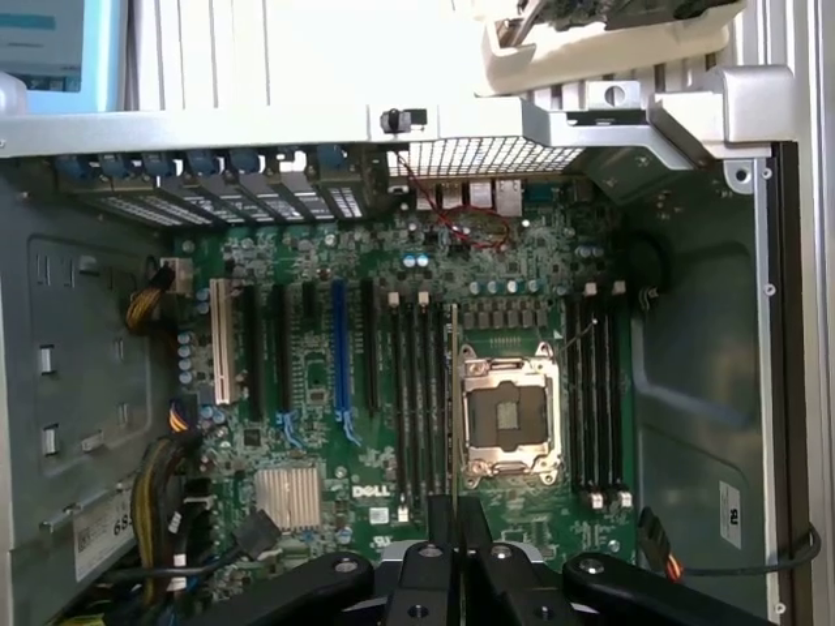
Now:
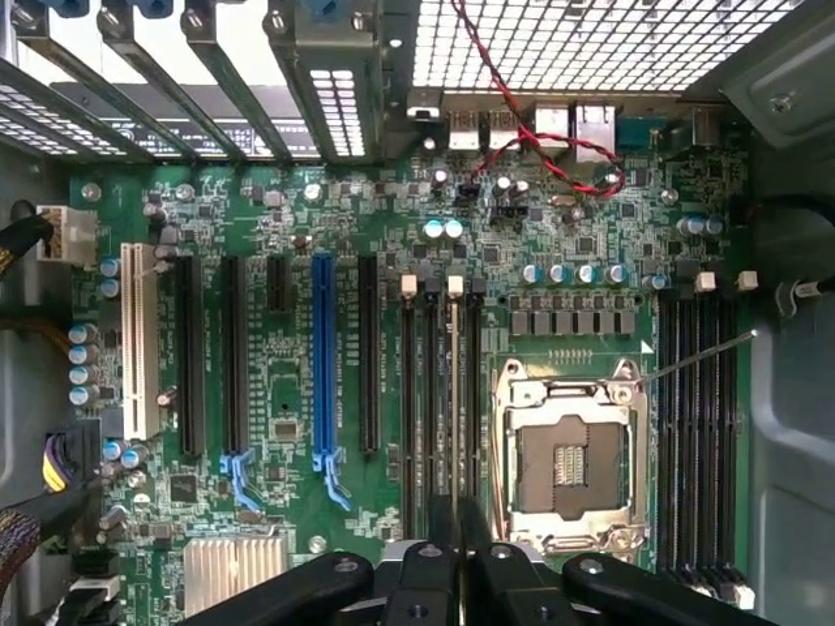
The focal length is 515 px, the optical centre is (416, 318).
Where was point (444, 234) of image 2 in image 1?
[416, 264]
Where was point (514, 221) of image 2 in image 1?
[463, 253]
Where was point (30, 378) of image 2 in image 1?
[157, 366]
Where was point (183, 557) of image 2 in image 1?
[253, 482]
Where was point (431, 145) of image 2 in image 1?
[405, 207]
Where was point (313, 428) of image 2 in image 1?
[335, 395]
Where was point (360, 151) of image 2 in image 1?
[359, 214]
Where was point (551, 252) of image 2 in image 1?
[489, 273]
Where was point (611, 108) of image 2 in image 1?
[518, 181]
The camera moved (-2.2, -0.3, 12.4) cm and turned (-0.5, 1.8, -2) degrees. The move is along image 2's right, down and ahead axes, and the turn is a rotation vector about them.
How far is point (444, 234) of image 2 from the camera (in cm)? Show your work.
Match in image 1: (416, 264)
Lens distortion: small
Without the rotation = (416, 264) rotated by (0.5, -1.8, 2) degrees = (402, 259)
Disparity in x = 402 − 444 = -42 px
Pixels from centre = 402 − 416 = -14 px
Depth = (focal length × move right − pixels from centre × move ahead) / disparity = (515 × (-2.2) − (-14) × 12.4) / (-42) = (-1133 − (-173.6)) / (-42) = -959.4 / (-42) = 22.8 cm
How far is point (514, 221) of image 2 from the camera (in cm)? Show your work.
Match in image 1: (463, 253)
Lens distortion: small
Without the rotation = (463, 253) rotated by (0.5, -1.8, 2) degrees = (449, 250)
Disparity in x = 449 − 514 = -65 px
Pixels from centre = 449 − 416 = 33 px
Depth = (focal length × move right − pixels from centre × move ahead) / disparity = (515 × (-2.2) − 33 × 12.4) / (-65) = (-1133 − 409.2) / (-65) = -1542.2 / (-65) = 23.7 cm
